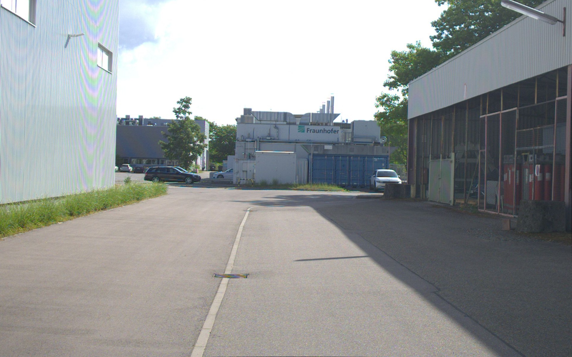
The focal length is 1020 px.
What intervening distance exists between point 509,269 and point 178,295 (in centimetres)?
562

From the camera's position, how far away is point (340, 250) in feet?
61.8

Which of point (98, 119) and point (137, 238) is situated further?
point (98, 119)

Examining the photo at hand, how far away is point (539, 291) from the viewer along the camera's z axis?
1243 centimetres

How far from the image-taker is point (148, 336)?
9277 millimetres

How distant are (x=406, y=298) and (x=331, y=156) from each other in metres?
66.8

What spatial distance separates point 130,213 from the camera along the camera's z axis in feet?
97.1

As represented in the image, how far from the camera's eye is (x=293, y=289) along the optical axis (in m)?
13.1

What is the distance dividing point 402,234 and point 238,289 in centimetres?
1057

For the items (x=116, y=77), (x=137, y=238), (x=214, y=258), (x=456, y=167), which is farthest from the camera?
(x=116, y=77)

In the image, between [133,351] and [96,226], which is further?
[96,226]

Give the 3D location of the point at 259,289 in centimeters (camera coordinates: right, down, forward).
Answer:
(-33, 148, 1329)

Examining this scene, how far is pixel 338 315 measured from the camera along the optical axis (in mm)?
10627

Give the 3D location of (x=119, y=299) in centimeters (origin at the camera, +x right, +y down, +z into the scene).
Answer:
(-188, 141, 1161)

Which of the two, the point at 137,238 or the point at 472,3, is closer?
the point at 137,238

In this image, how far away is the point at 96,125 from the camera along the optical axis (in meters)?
41.8

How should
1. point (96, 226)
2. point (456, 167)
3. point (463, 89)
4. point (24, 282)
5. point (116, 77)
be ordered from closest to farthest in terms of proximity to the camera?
point (24, 282)
point (96, 226)
point (463, 89)
point (456, 167)
point (116, 77)

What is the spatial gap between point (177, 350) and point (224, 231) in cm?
1522

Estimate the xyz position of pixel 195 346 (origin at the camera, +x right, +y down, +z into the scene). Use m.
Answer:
(-0.77, 1.49, 8.91)

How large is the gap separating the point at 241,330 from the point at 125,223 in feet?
52.9

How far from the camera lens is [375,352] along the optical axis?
840cm

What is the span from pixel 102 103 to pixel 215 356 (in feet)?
118

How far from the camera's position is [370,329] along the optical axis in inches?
376
